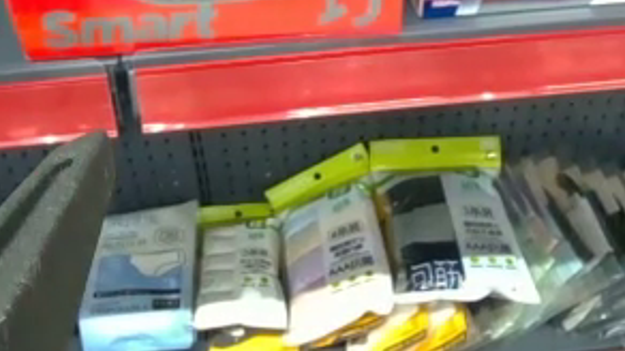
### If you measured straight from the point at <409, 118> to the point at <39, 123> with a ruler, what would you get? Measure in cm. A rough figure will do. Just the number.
50

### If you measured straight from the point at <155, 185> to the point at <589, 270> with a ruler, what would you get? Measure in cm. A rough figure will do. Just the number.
50

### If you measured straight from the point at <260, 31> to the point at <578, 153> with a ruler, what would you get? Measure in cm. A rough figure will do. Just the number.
59

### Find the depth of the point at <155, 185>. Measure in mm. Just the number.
844

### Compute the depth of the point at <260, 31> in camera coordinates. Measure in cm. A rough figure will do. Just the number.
42

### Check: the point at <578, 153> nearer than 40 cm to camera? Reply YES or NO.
NO

